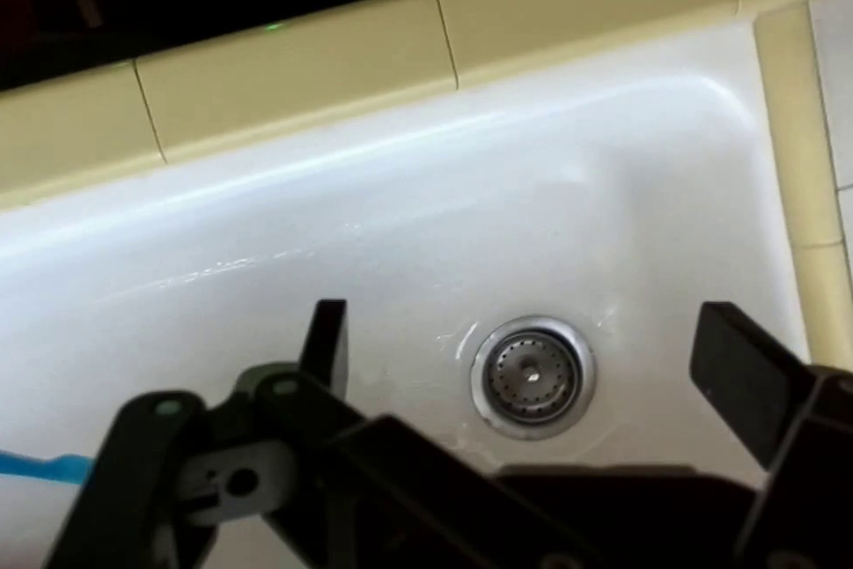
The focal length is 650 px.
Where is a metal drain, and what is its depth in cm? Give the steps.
Pixel: (534, 365)
Edge pixels: (533, 317), (533, 439)
Apparent span = 439 - 317 = 122 px
Physical span ≈ 11.0 cm
Distance from the camera = focal length · physical span / apparent span = 650 · 11.0 / 122 = 58.6 cm
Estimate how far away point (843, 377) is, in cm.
11.8
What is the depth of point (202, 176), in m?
0.351
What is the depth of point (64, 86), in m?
0.317
